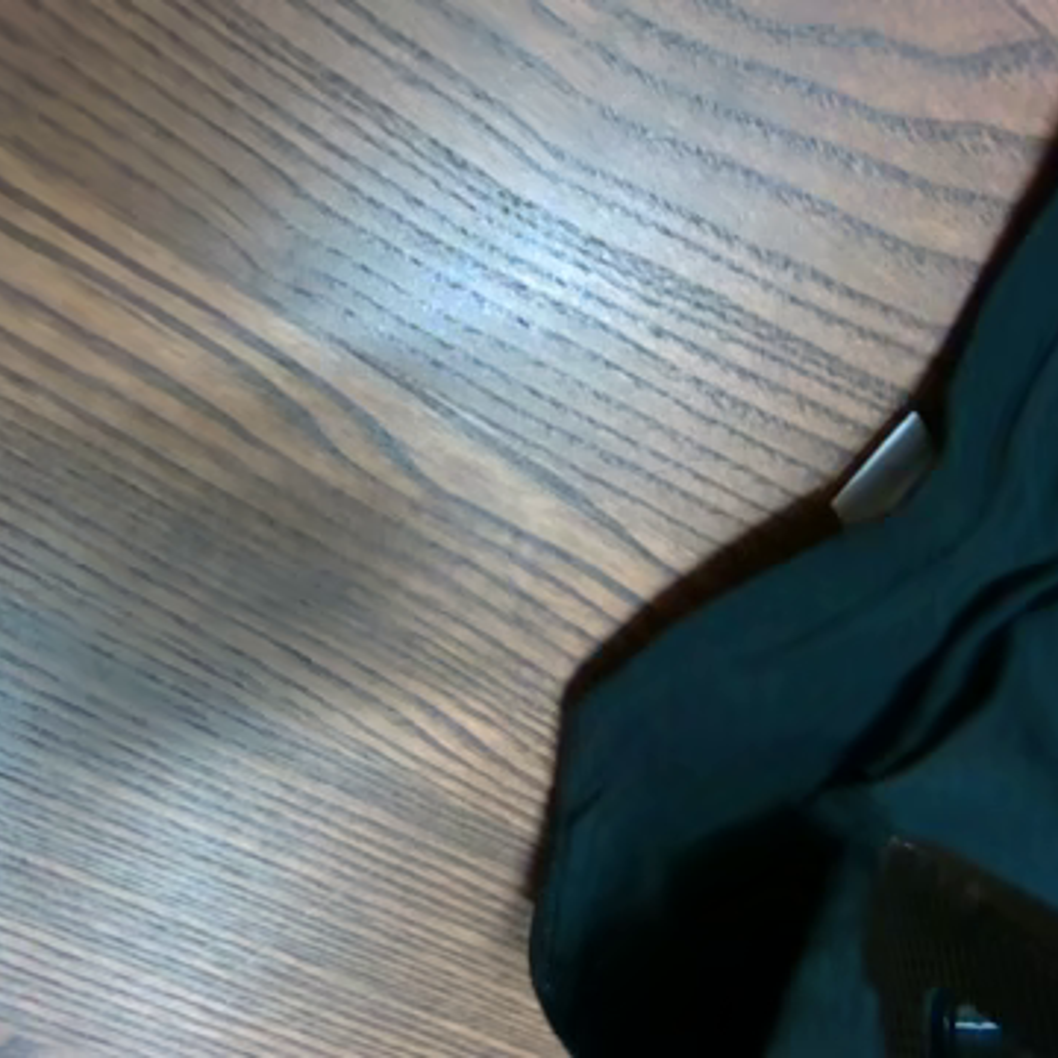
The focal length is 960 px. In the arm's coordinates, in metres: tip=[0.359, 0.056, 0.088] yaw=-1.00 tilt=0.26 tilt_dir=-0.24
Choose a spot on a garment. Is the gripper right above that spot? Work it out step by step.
Garment: at (1033, 680)
Spot straight below the gripper: (320, 569)
Error right in the image: about 0.166 m
Error up in the image: about -0.034 m
Image right, in the arm's axes = (cos(yaw), sin(yaw)) = (cos(-1.00), sin(-1.00)) = (0.540, -0.841)
Image up, in the arm's axes = (-sin(yaw), cos(yaw)) = (0.841, 0.540)
Move = error right * image right + error up * image up = 0.166 * (0.540, -0.841) + (-0.034) * (0.841, 0.540) = (0.061, -0.158) m
New position = tip + move = (0.359, 0.056) + (0.061, -0.158) = (0.420, -0.102) m
Length of the move = sqrt(0.061^2 + (-0.158)^2) = 0.169 m
Lined up (within 0.02 m)? 0.169 >= 0.02, so no
